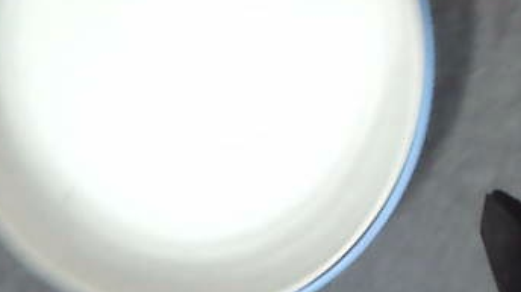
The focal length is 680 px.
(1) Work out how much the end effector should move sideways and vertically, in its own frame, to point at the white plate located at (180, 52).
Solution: 2.2 cm left / 3.3 cm down
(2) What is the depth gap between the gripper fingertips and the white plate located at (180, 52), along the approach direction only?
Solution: 16.6 cm
